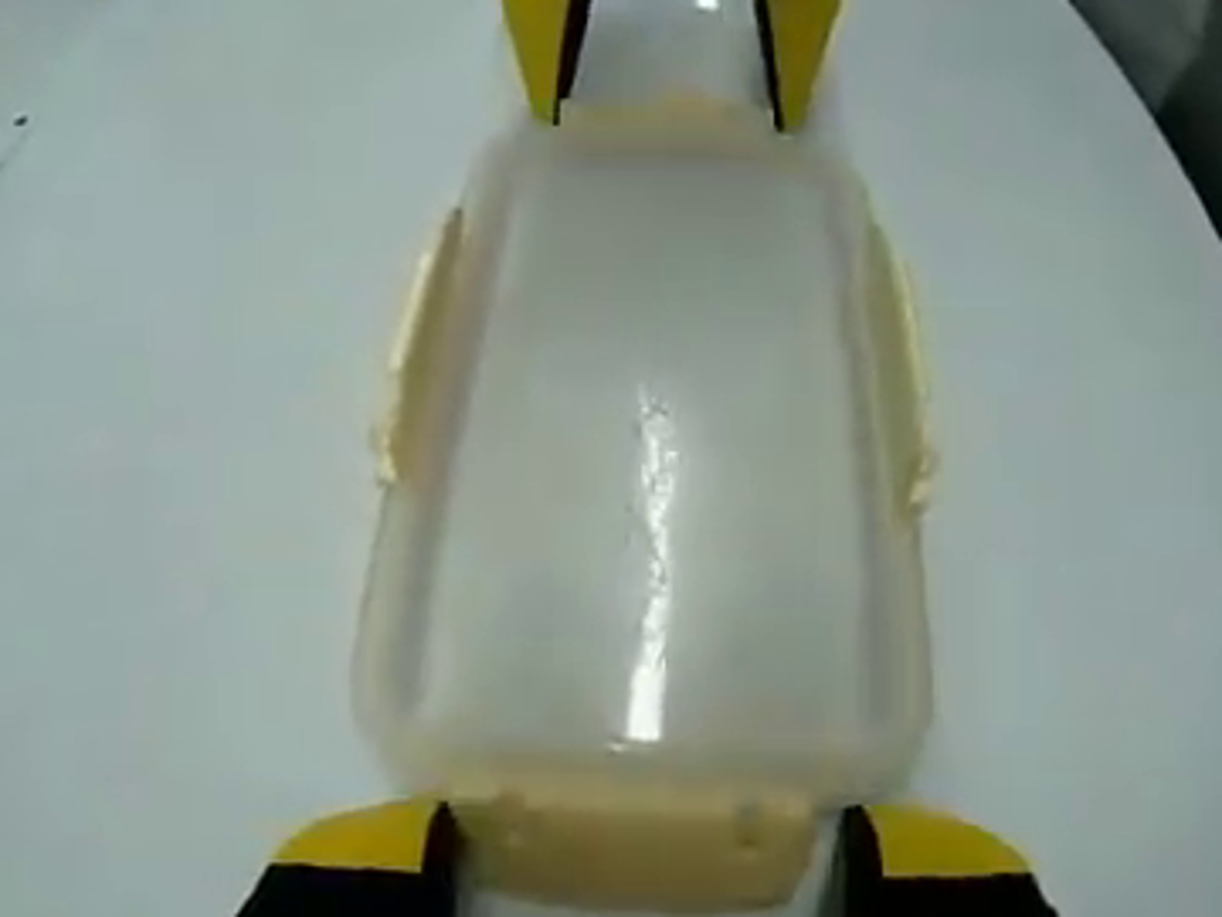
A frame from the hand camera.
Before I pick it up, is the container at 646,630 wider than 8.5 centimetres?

Yes

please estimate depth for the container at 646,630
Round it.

14 centimetres

